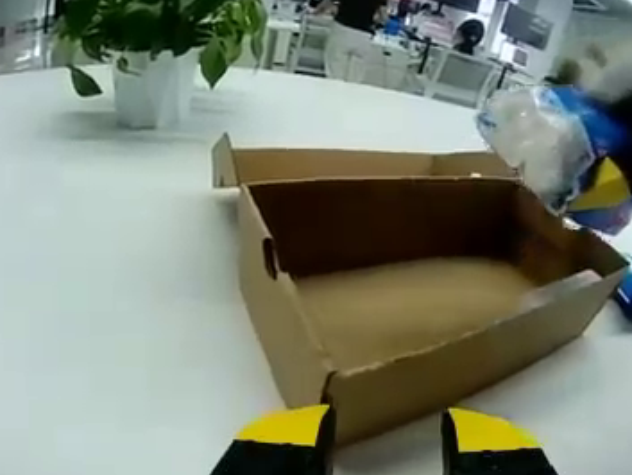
- i need the depth for the surface at (255, 432)
I need it in mm. Number only.
= 88
- i need the depth for the surface at (514, 110)
I need it in mm. Number only.
= 194
- Next, the distance between the surface at (514, 110) and the surface at (480, 259). I need it in mm. Number only.
= 215
- What's the range from the camera to the surface at (339, 20) in mm? Number only.
= 2438
- Relative to the camera, is the surface at (419, 379) nearer than the surface at (480, 259)? Reply YES or NO.
= YES
- Tell me the distance between the camera and the surface at (351, 459). I need it in mm. Number only.
= 189
- Report the depth value at the surface at (482, 321). I need it in mm. Number only.
= 293
